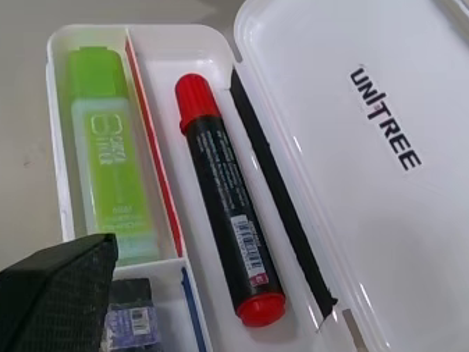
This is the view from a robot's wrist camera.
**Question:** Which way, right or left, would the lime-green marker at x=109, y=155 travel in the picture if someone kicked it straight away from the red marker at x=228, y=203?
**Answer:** left

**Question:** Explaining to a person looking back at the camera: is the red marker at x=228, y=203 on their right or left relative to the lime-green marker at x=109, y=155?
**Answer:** left

